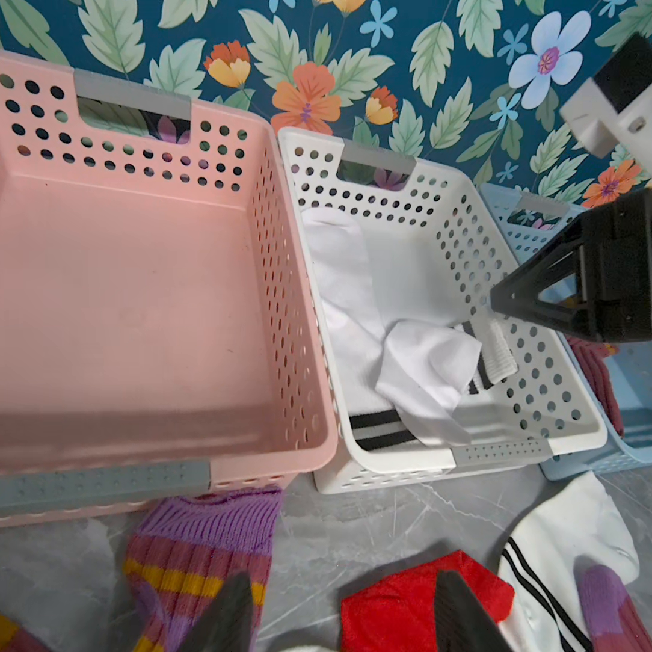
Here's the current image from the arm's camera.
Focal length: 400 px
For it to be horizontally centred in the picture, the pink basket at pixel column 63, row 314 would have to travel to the right.
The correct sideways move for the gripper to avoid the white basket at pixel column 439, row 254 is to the left.
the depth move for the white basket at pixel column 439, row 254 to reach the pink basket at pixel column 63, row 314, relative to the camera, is closer
